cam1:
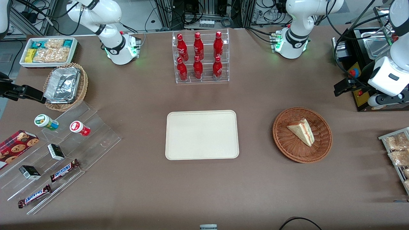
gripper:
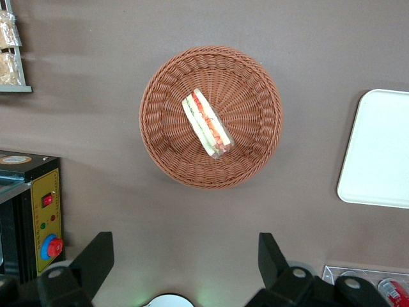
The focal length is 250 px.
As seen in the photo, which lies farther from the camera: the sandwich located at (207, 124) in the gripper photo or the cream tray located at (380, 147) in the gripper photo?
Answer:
The cream tray.
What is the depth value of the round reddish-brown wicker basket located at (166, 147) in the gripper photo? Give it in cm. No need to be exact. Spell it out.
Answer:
Fifty-six centimetres.
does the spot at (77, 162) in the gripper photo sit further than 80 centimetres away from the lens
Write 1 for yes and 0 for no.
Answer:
0
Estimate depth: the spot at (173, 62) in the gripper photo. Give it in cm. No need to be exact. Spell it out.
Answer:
Forty-eight centimetres.
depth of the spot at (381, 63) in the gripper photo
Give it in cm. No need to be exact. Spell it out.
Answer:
Fifty-two centimetres.
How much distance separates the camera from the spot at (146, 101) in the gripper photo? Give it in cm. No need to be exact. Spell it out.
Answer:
Fifty centimetres.
